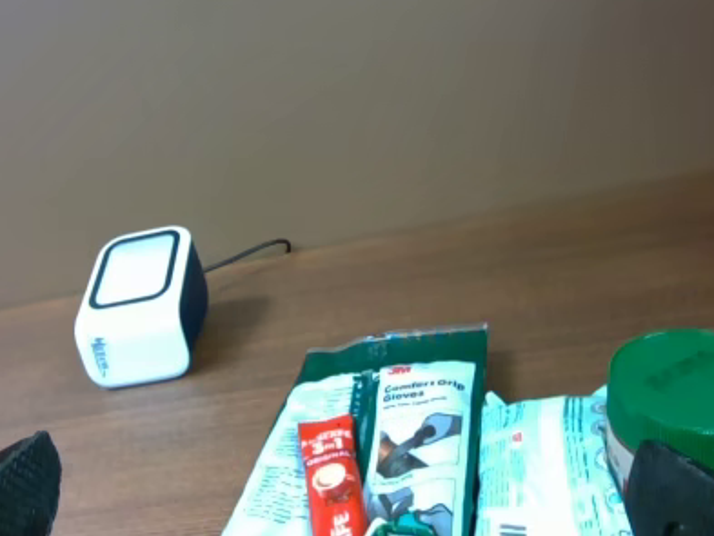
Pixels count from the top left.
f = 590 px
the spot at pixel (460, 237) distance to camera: 59.4 centimetres
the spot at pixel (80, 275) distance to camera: 66.6 centimetres
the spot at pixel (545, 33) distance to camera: 54.4 centimetres
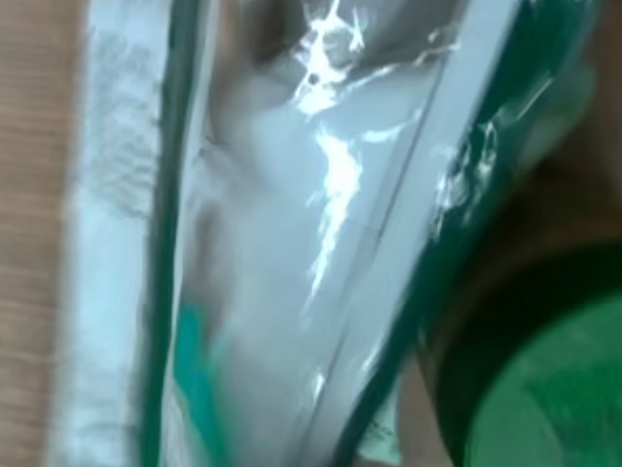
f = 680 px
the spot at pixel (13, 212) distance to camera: 19.6 centimetres
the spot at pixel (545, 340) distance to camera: 11.7 centimetres
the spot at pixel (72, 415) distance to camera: 21.6 centimetres
